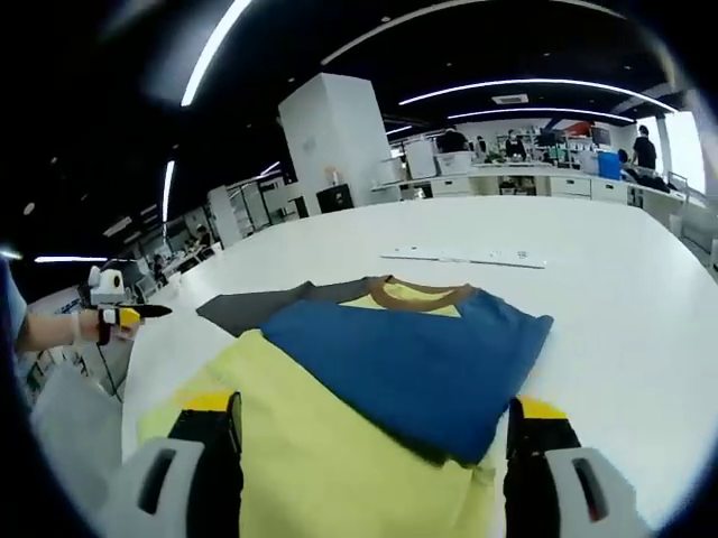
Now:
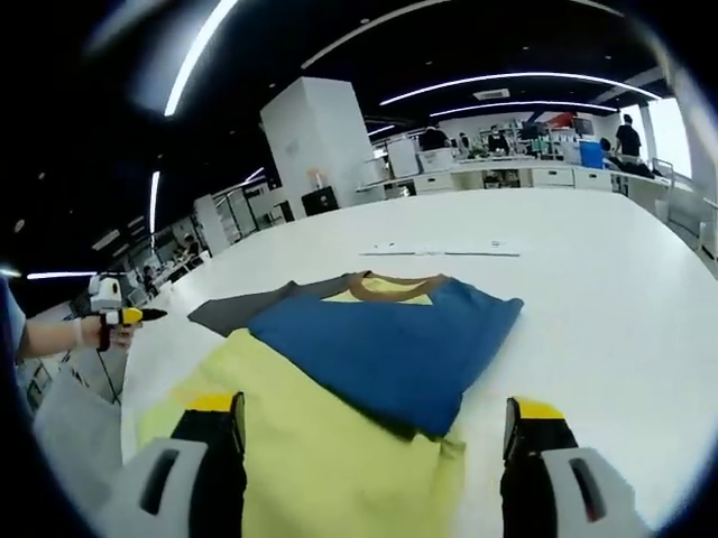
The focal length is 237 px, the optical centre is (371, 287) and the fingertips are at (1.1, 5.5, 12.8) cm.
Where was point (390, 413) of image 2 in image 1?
[418, 435]
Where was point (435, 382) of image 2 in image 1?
[466, 403]
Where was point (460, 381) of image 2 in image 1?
[492, 403]
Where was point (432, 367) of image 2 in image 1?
[462, 386]
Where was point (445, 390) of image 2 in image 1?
[477, 413]
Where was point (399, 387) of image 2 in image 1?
[427, 406]
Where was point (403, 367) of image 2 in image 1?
[430, 384]
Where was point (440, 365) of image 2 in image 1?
[470, 385]
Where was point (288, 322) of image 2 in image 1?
[304, 326]
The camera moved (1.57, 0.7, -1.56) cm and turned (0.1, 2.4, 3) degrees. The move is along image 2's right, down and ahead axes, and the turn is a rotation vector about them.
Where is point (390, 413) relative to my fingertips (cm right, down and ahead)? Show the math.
In image 1: (418, 435)
Lens distortion: too large to triangulate
Depth by eye ≈ 14.0 cm
Right of the camera ≈ 1.3 cm
Down from the camera ≈ 8.3 cm
From the fingertips = (right, down, depth) - fingertips = (1.3, 8.3, 14.0) - (1.1, 5.5, 12.8) = (0.2, 2.8, 1.2) cm
Between the fingers? no
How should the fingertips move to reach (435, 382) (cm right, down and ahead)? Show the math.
In image 1: (466, 403)
Lens distortion: too large to triangulate
Depth by eye ≈ 15.2 cm
Right of the camera ≈ 4.5 cm
Down from the camera ≈ 6.7 cm
From the fingertips = (right, down, depth) - fingertips = (4.5, 6.7, 15.2) - (1.1, 5.5, 12.8) = (3.4, 1.2, 2.4) cm
Between the fingers? no
